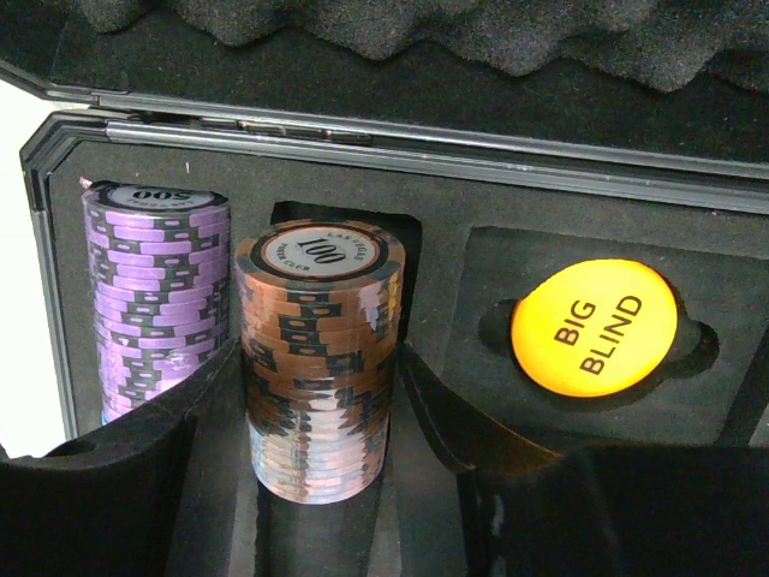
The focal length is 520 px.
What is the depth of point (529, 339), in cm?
16.1
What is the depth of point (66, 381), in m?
0.167
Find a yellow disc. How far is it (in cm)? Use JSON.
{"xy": [595, 323], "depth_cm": 15.7}
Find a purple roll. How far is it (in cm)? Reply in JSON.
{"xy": [216, 253], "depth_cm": 13.9}
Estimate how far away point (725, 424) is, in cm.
15.8
